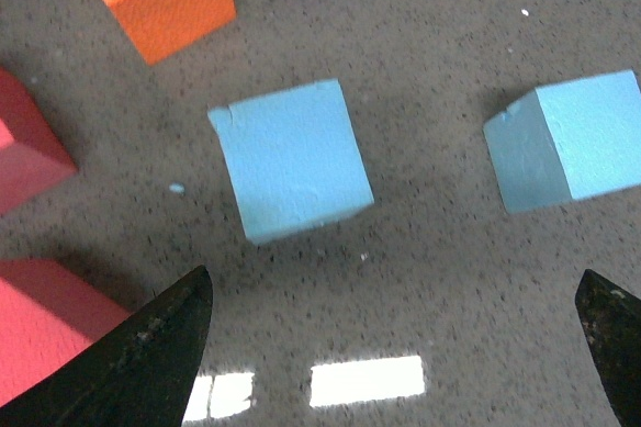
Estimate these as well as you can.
### Estimate how far the smooth block at (293,160) sits to the left or right of the gripper tips.
(A) 3.4 centimetres right
(B) 3.4 centimetres left
(B)

### What's the depth of the smooth block at (293,160) in this frame?
(A) 9.4 centimetres
(B) 37.1 centimetres
(C) 18.7 centimetres
(C)

